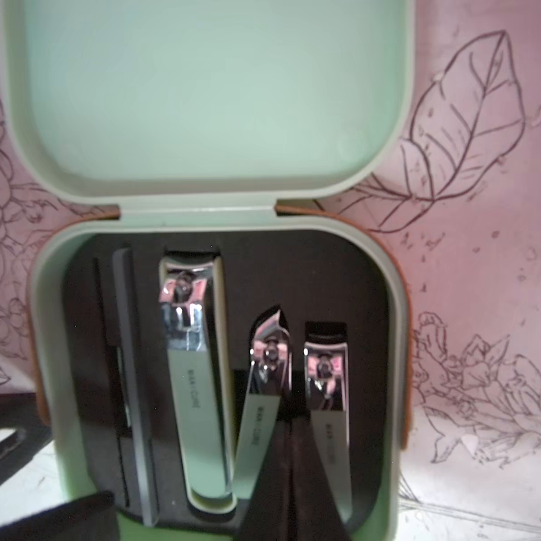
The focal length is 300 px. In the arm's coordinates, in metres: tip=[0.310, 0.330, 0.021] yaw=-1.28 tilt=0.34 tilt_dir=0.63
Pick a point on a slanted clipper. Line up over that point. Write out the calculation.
Slanted clipper: at (267, 365)
Going straight down, the gripper lands at: (296, 413)
Gap right in the picture ≈ -0.007 m
Gap up in the picture ≈ 0.023 m
Picture right, in the arm's axes = (cos(yaw), sin(yaw)) = (cos(-1.28), sin(-1.28)) = (0.287, -0.958)
Picture up, in the arm's axes = (-sin(yaw), cos(yaw)) = (0.958, 0.287)
Move = gap right × picture right + gap up × picture up = -0.007 × (0.287, -0.958) + 0.023 × (0.958, 0.287) = (0.020, 0.013) m
Target = tip + move = (0.310, 0.330) + (0.020, 0.013) = (0.330, 0.343) m
Distance to move = √(0.020² + 0.013²) = 0.024 m
Lined up before moving (within 0.02 m)? 0.024 ≥ 0.02, so no
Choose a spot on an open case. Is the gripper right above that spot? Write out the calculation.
Open case: at (45, 328)
Going straight down, the gripper lands at: (296, 413)
Gap right in the picture ≈ -0.074 m
Gap up in the picture ≈ 0.033 m
Picture right, in the arm's axes = (cos(yaw), sin(yaw)) = (cos(-1.28), sin(-1.28)) = (0.287, -0.958)
Picture up, in the arm's axes = (-sin(yaw), cos(yaw)) = (0.958, 0.287)
Move = gap right × picture right + gap up × picture up = -0.074 × (0.287, -0.958) + 0.033 × (0.958, 0.287) = (0.010, 0.080) m
Target = tip + move = (0.310, 0.330) + (0.010, 0.080) = (0.320, 0.410) m
Distance to move = √(0.010² + 0.080²) = 0.081 m
Lined up (within 0.02 m)? 0.081 ≥ 0.02, so no
